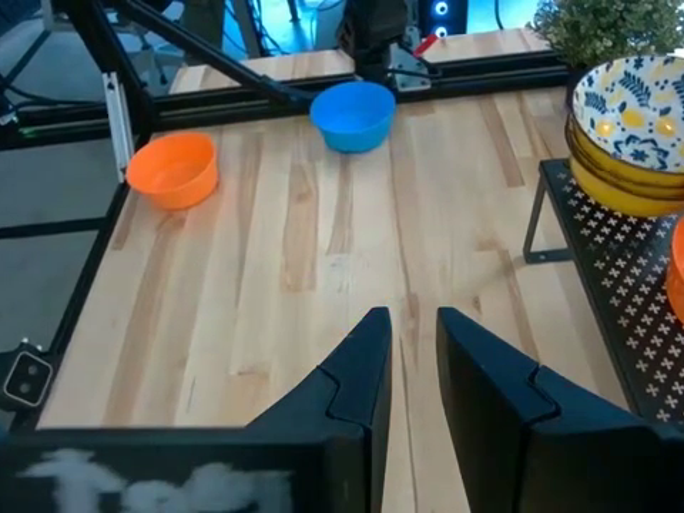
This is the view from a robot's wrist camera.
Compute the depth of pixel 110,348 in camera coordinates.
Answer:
Around 514 millimetres.
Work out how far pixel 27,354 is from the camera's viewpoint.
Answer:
I'd say 472 millimetres.
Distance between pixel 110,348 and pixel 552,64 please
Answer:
About 717 millimetres apart.
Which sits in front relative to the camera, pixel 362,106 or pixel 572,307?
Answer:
Going with pixel 572,307.
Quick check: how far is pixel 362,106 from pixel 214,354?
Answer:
About 407 millimetres.
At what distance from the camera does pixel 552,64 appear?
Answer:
I'd estimate 690 millimetres.
